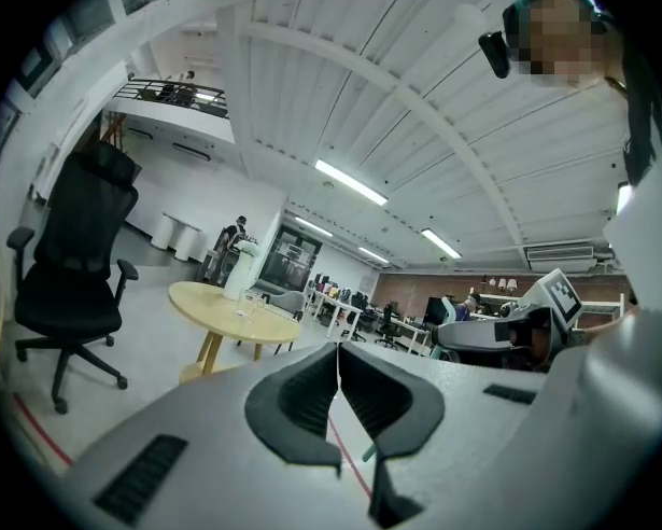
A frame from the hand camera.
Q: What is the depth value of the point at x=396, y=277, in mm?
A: 5619 mm.
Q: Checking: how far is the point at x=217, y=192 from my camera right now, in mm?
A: 3371 mm.
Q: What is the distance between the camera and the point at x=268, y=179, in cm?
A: 375.6 cm.
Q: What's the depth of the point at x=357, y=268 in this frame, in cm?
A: 549.6 cm.
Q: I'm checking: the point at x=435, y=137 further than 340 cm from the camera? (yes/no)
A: No.
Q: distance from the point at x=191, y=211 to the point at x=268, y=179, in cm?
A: 207.6 cm.
